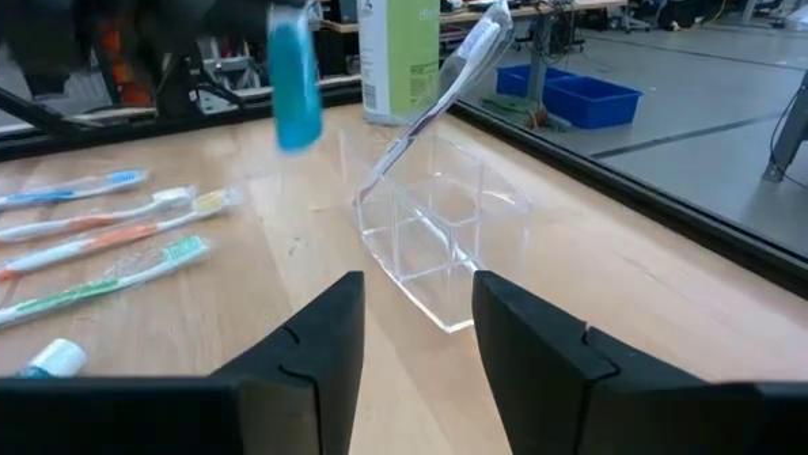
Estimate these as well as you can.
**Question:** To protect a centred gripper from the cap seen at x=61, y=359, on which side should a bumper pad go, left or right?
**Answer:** Left

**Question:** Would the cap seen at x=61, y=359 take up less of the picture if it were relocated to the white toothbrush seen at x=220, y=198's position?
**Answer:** Yes

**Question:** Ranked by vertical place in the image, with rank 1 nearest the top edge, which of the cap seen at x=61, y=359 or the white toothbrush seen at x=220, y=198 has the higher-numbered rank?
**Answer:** The cap

